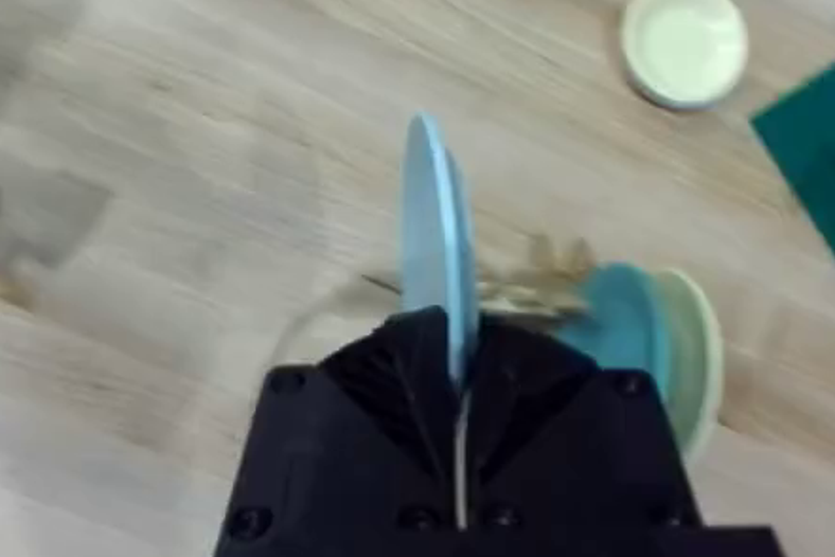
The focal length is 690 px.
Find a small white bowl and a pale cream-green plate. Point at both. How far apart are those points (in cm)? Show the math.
Small white bowl: pixel (686, 36), depth ≈ 43.3 cm
Pale cream-green plate: pixel (705, 355), depth ≈ 31.5 cm
Difference in the image plane ≈ 18.9 cm
Depth difference = 43.3 − 31.5 = 11.8 cm
Distance = √(difference in the image plane² + depth difference²) = √(18.9² + 11.8²) = 22.3 cm
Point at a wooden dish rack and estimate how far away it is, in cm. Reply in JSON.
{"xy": [531, 290], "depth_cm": 41.4}
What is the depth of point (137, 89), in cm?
40.2
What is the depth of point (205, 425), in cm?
39.4
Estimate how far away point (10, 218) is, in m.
0.388
